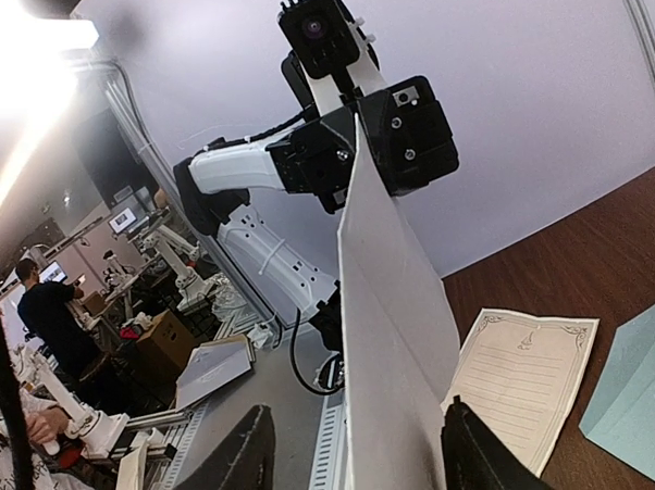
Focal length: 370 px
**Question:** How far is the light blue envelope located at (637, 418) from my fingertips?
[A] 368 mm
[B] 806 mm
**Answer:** [A] 368 mm

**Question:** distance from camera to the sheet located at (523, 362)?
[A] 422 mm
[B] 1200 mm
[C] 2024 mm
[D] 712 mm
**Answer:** [A] 422 mm

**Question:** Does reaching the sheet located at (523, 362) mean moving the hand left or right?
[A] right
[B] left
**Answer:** [A] right

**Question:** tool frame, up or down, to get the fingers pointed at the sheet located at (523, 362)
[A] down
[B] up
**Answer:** [A] down

